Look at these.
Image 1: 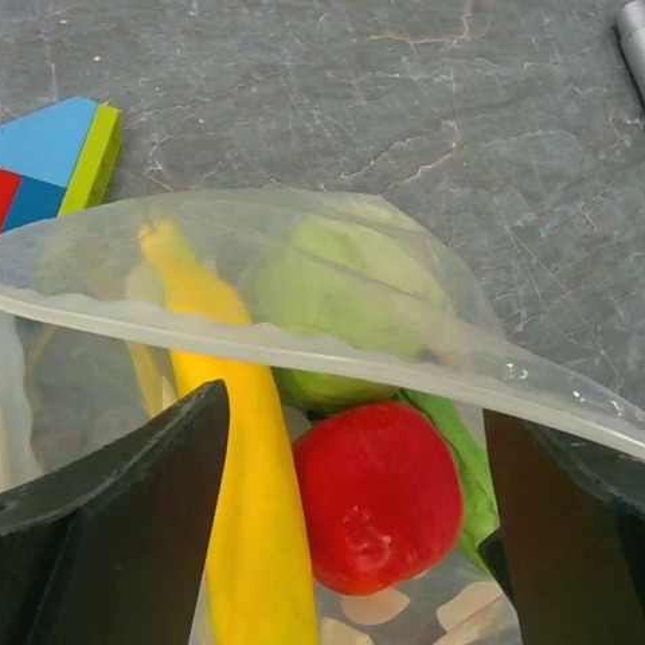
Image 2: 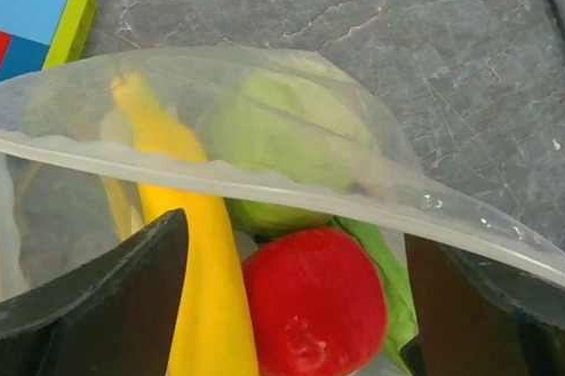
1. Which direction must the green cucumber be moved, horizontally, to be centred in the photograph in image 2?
Left.
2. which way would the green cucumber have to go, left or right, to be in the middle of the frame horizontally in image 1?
Left.
